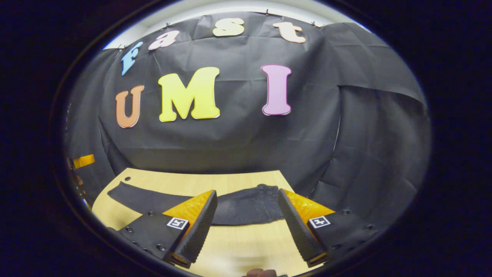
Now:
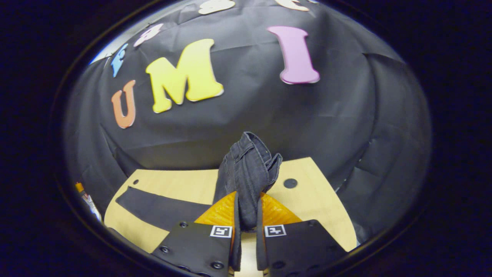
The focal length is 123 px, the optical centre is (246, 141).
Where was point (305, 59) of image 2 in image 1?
[283, 95]
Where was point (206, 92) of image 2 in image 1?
[207, 114]
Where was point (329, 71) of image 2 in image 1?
[301, 104]
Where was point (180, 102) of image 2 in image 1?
[184, 117]
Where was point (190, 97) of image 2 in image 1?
[194, 115]
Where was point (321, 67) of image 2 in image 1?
[296, 100]
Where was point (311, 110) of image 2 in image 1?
[281, 135]
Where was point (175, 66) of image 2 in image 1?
[185, 86]
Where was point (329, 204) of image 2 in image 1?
hidden
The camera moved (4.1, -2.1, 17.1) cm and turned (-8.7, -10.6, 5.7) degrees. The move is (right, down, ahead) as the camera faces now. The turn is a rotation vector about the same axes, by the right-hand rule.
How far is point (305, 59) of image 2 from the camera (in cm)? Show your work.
Match in image 1: (283, 95)
Lens distortion: too large to triangulate
Estimated depth: about 32.4 cm
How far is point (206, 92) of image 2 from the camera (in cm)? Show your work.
Match in image 1: (207, 114)
Lens distortion: too large to triangulate
Estimated depth: about 41.6 cm
